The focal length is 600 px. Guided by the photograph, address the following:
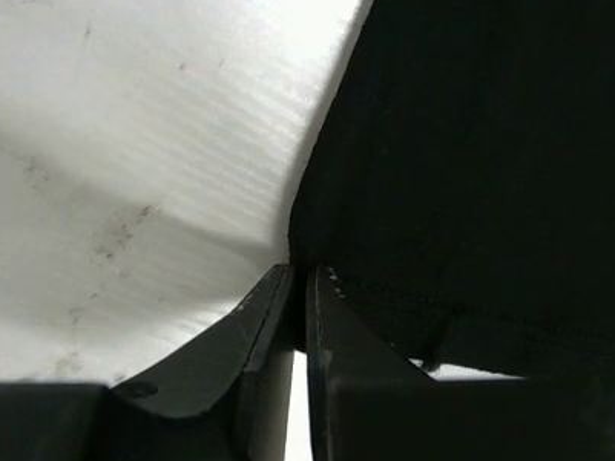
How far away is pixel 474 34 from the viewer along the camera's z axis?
14.2 cm

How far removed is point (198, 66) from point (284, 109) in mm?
22

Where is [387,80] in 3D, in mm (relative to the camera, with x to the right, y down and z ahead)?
(19, -36, 141)

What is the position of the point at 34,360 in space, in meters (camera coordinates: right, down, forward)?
(-0.064, 0.031, 0.143)

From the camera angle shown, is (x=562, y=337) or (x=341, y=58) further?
(x=562, y=337)

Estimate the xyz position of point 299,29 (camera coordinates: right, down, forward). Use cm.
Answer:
(-0.2, -4.4, 13.0)

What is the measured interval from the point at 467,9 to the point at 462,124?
2.8cm

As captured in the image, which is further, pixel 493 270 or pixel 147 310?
pixel 493 270

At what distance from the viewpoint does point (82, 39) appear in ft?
0.389

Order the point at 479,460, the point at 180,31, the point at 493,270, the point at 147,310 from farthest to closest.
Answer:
the point at 493,270, the point at 147,310, the point at 180,31, the point at 479,460

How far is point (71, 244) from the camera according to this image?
0.441 feet

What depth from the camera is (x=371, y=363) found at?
85 mm

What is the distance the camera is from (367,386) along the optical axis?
0.113 feet

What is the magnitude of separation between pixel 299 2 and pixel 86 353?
0.096m

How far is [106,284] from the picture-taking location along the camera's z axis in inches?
5.52

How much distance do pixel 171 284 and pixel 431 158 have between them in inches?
2.86

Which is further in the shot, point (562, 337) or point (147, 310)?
point (562, 337)

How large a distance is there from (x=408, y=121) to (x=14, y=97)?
8.8cm

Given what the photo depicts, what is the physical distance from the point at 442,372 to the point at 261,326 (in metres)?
0.097

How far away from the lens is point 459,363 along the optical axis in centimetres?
18.2

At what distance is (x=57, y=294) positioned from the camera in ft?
0.452

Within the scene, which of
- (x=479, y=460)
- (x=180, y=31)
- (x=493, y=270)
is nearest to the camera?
(x=479, y=460)

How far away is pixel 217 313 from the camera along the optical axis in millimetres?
152
